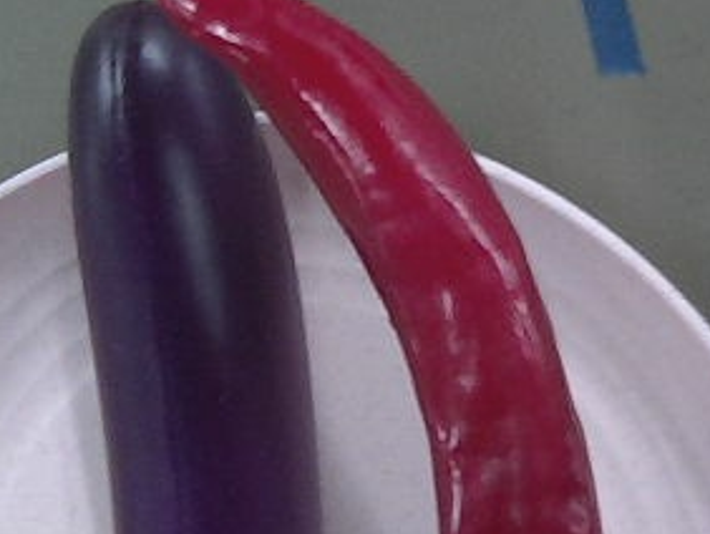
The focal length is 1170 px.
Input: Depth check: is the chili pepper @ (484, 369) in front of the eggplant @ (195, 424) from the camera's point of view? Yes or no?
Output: Yes
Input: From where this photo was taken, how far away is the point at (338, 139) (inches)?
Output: 6.3 in
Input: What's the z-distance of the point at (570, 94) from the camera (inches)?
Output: 10.0 in
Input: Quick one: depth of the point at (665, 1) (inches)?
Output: 9.8 in
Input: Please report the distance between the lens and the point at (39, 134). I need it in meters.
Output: 0.281 m
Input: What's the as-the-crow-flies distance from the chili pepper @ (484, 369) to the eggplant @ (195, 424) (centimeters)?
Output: 8.5 cm
